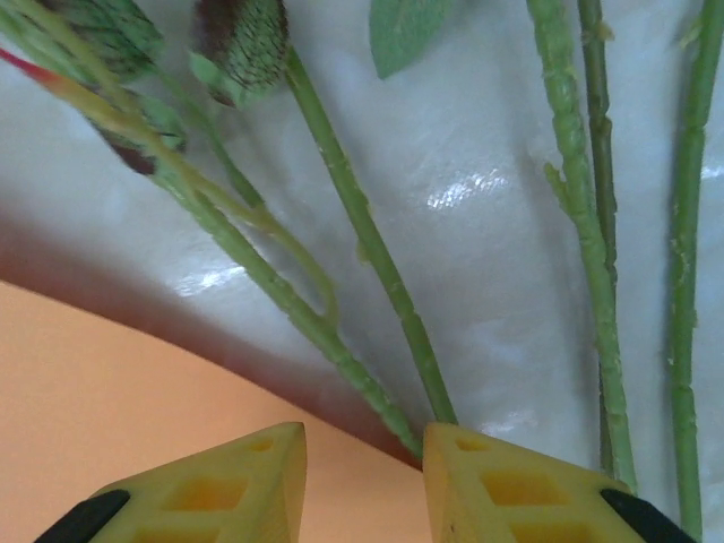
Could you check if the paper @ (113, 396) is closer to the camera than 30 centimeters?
Yes
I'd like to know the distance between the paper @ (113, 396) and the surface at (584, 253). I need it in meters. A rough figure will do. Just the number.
0.14
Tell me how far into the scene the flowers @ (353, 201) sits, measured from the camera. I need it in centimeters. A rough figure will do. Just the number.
11
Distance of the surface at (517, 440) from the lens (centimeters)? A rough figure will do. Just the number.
13
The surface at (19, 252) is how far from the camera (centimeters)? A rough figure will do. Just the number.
12
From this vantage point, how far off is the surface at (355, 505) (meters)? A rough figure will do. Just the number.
0.13
